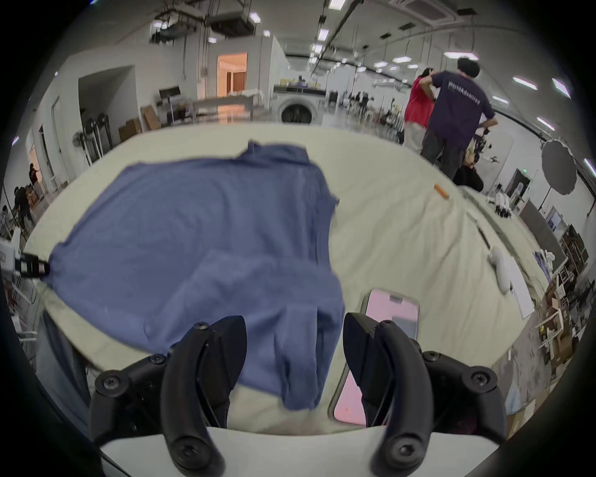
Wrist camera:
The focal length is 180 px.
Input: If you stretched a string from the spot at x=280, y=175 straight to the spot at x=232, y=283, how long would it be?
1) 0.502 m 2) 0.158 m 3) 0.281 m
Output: 3) 0.281 m
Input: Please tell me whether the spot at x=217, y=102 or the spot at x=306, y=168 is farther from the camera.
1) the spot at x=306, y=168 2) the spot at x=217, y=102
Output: 2) the spot at x=217, y=102
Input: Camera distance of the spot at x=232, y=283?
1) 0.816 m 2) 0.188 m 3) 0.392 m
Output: 2) 0.188 m
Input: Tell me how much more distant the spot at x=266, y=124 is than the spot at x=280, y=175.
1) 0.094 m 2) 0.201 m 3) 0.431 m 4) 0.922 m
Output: 3) 0.431 m
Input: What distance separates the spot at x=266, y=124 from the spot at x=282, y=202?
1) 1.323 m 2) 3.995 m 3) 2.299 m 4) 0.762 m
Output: 4) 0.762 m
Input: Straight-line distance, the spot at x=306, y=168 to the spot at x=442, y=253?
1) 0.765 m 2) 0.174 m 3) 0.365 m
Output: 3) 0.365 m
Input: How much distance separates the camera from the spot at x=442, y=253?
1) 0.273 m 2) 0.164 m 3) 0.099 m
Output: 1) 0.273 m
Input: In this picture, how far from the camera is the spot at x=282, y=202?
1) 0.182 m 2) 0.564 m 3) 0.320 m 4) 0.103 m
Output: 3) 0.320 m
